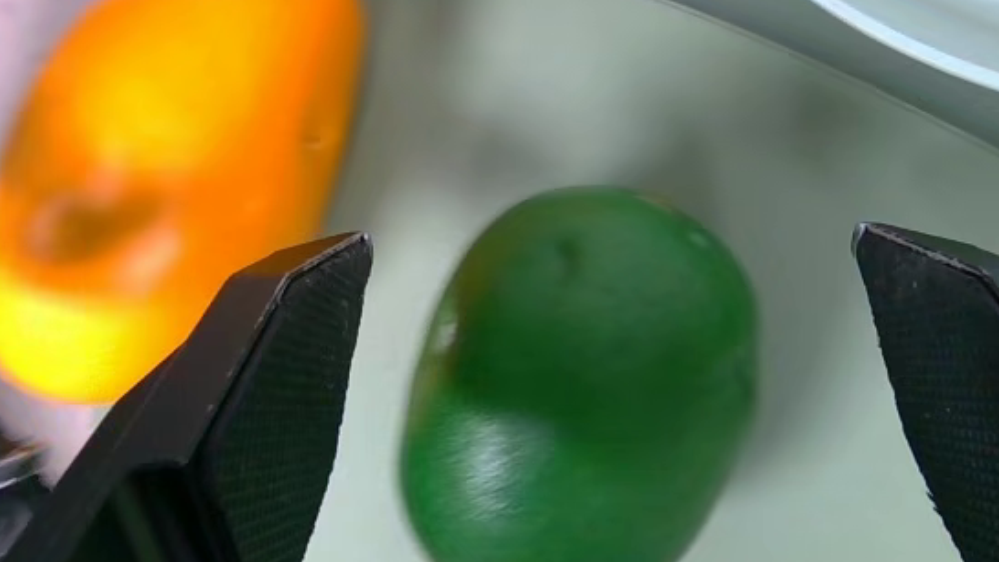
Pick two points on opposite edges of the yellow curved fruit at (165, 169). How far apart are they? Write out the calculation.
Actual size ≈ 5.6 cm
Edge pixels: (22, 111), (315, 231)
Apparent size = √((315 - 22)² + (231 - 111)²) = 317 px
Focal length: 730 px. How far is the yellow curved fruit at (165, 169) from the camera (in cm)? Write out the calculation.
Distance from the camera = focal length × actual size / apparent size = 730 × 5.6 / 317 = 12.9 cm
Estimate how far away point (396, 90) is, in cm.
16.2
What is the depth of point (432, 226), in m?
0.159
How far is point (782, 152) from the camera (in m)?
0.130
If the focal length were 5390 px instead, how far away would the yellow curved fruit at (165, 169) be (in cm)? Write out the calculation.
Distance from the camera = focal length × actual size / apparent size = 5390 × 5.6 / 317 = 95.2 cm
